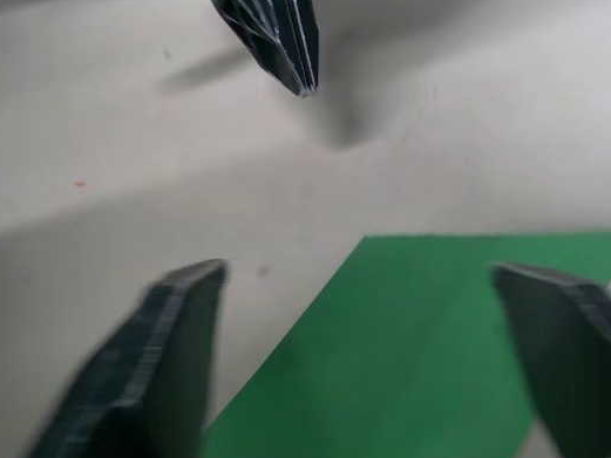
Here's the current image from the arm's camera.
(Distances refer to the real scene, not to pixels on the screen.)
How far are the spot at pixel (352, 117) and the spot at pixel (406, 294) from each other?

Best guess: 7.3 centimeters.

Please compare the spot at pixel (456, 118) and the spot at pixel (576, 217) and say which is nearer to the camera.

The spot at pixel (576, 217), I think.

What's the camera depth reading for the spot at pixel (352, 117)?

Depth: 17.6 centimeters.

